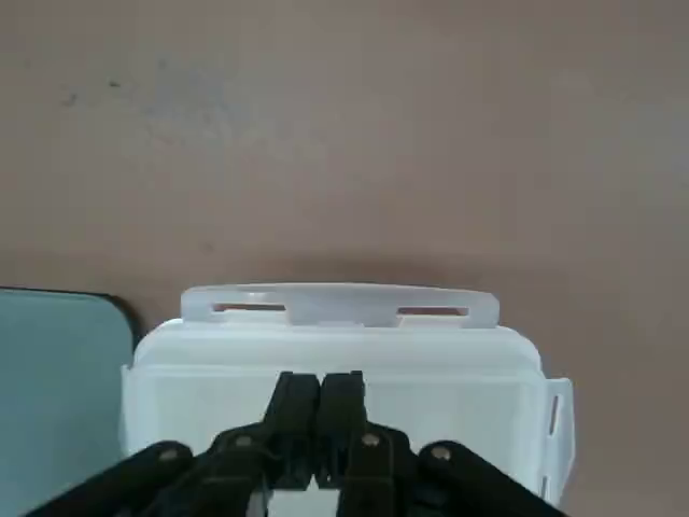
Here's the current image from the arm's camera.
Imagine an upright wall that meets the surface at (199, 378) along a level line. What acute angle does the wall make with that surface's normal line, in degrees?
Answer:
6°
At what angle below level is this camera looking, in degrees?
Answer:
82°
